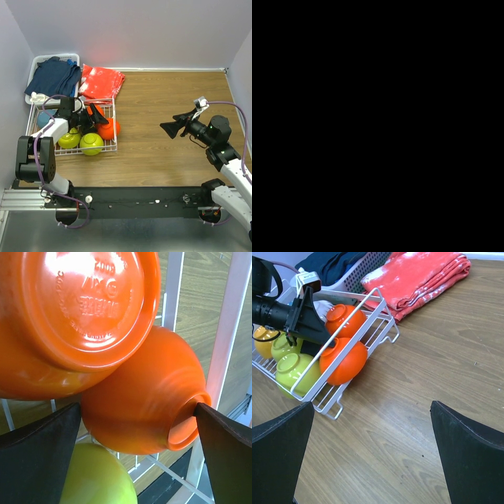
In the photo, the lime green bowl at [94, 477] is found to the left of the gripper.
